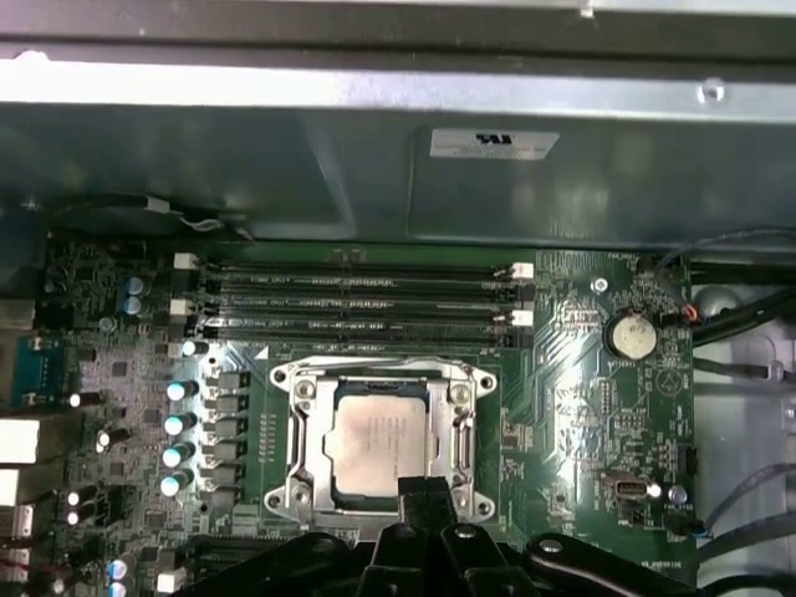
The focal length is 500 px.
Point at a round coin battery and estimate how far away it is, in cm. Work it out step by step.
Position in the image: (631, 333)
Opposite edges: (613, 319), (649, 355)
Size in pixels = √((649 - 613)² + (355 - 319)²) = 51 px
Physical size ≈ 2.3 cm
Distance = focal length · physical size / size in pixels = 500 · 2.3 / 51 = 22.5 cm
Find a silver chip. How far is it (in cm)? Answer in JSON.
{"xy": [377, 445], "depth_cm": 21.5}
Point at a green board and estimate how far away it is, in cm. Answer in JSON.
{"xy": [585, 412], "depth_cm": 22.5}
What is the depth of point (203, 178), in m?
0.160
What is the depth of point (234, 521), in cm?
21.9
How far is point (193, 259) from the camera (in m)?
0.215
